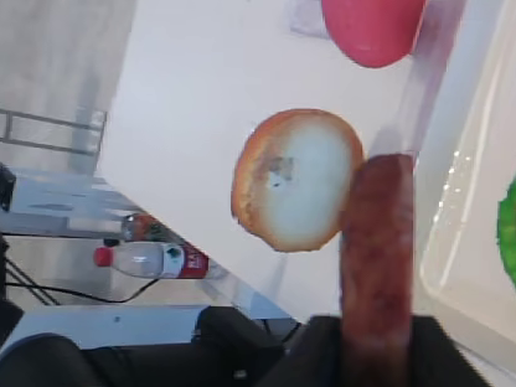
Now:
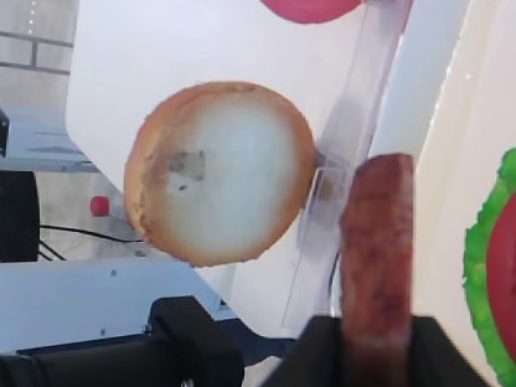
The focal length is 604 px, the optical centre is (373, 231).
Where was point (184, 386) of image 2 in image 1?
[236, 375]
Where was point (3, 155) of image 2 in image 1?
[6, 210]
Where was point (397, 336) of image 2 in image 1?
moved
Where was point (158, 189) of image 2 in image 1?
[261, 184]
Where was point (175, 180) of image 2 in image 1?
[272, 178]
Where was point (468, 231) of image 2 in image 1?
[500, 203]
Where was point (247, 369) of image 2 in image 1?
hidden
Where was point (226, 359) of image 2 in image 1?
[272, 351]
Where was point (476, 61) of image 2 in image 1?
[495, 93]
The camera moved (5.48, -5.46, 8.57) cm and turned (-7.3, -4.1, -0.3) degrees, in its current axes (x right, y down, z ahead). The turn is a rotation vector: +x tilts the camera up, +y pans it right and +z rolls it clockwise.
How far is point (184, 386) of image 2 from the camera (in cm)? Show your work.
Match in image 1: (236, 375)
Lens distortion: small
Corrected for the turn = (236, 375) rotated by (7.3, 4.1, 0.3) degrees = (283, 294)
Disparity in x = 283 - 184 = 99 px
Pixels from centre = 283 - 373 = -90 px
Depth = (focal length * move right - pixels from centre * move ahead) / disparity = (604 * 5.48 - (-90) * 8.57) / 99 = (3309.92 - (-771.3)) / 99 = 4081.22 / 99 = 41.2 cm
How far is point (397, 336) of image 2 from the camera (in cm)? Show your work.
Match in image 1: it moved, so can't triangulate
Depth ≈ 10.4 cm
